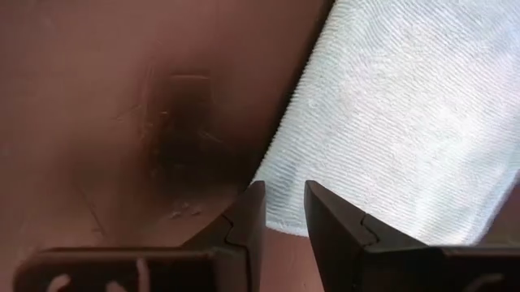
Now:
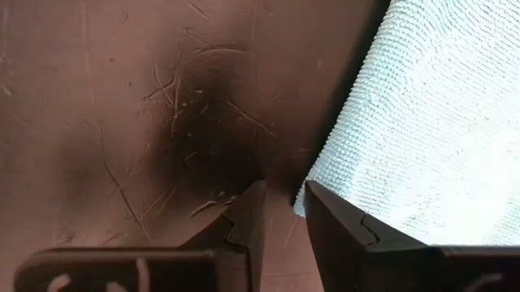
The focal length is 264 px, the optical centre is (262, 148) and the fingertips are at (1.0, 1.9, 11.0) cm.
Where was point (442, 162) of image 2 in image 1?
[376, 165]
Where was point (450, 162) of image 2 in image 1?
[384, 165]
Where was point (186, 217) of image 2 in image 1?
[153, 227]
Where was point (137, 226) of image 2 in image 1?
[106, 236]
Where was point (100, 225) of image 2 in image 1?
[69, 236]
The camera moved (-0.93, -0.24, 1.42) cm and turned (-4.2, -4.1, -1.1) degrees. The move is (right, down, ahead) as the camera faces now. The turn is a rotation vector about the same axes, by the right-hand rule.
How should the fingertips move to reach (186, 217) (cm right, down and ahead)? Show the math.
Match in image 1: (153, 227)
Lens distortion: small
Corrected for the turn = (153, 227) rotated by (4.2, 4.1, 1.1) degrees = (175, 203)
Parallax in y = 203 - 217 = -14 px
Pixels from centre = 203 - 148 = 55 px
Depth = (focal length * move down - pixels from centre * move ahead) / parallax = (264 * (-0.24) - 55 * 1.42) / (-14) = (-63.36 - 78.1) / (-14) = -141.46 / (-14) = 10.1 cm
Right of the camera = (x - centre x) * depth / focal length = (186 - 262) * 10.1 / 264 = -2.9 cm
Down from the camera = (y - centre y) * depth / focal length = (217 - 148) * 10.1 / 264 = 2.6 cm
From the fingertips = (right, down, depth) - fingertips = (-2.9, 2.6, 10.1) - (1.0, 1.9, 11.0) = (-3.9, 0.7, -0.9) cm
Would the fingertips close on that exact spot? maybe
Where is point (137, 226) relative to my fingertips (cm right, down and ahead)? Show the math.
Match in image 1: (106, 236)
Lens distortion: small
Corrected for the turn = (106, 236) rotated by (4.2, 4.1, 1.1) degrees = (132, 209)
Parallax in y = 209 - 226 = -17 px
Pixels from centre = 209 - 148 = 61 px
Depth = (focal length * move down - pixels from centre * move ahead) / parallax = (264 * (-0.24) - 61 * 1.42) / (-17) = (-63.36 - 86.62) / (-17) = -149.98 / (-17) = 8.8 cm
Right of the camera = (x - centre x) * depth / focal length = (137 - 262) * 8.8 / 264 = -4.2 cm
Down from the camera = (y - centre y) * depth / focal length = (226 - 148) * 8.8 / 264 = 2.6 cm
From the fingertips = (right, down, depth) - fingertips = (-4.2, 2.6, 8.8) - (1.0, 1.9, 11.0) = (-5.2, 0.7, -2.2) cm
Would the fingertips close on that exact spot? no
